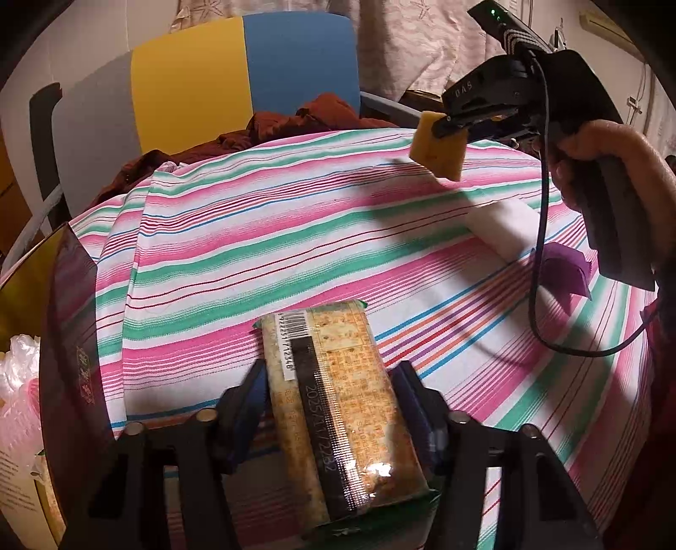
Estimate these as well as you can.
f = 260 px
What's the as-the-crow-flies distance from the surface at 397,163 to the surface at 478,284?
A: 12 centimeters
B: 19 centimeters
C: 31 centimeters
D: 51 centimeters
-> B
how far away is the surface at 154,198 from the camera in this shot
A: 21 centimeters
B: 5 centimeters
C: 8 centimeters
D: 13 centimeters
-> A
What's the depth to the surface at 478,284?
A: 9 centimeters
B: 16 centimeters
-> B
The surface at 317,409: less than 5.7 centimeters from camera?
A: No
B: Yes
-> A
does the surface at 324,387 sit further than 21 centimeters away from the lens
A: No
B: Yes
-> A
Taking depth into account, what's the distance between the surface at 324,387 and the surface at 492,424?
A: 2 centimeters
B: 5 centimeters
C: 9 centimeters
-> C
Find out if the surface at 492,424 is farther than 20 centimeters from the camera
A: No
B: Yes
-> A
